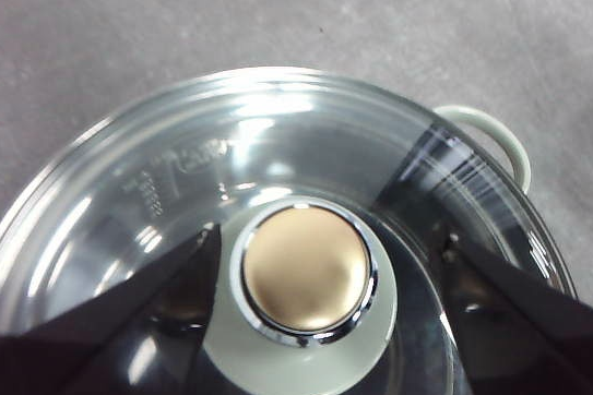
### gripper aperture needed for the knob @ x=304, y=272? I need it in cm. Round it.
About 4 cm

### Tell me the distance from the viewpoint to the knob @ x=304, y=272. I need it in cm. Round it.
About 15 cm

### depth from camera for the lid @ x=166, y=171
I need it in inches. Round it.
About 10 in

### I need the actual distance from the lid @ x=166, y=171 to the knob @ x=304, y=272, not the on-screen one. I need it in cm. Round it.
About 12 cm

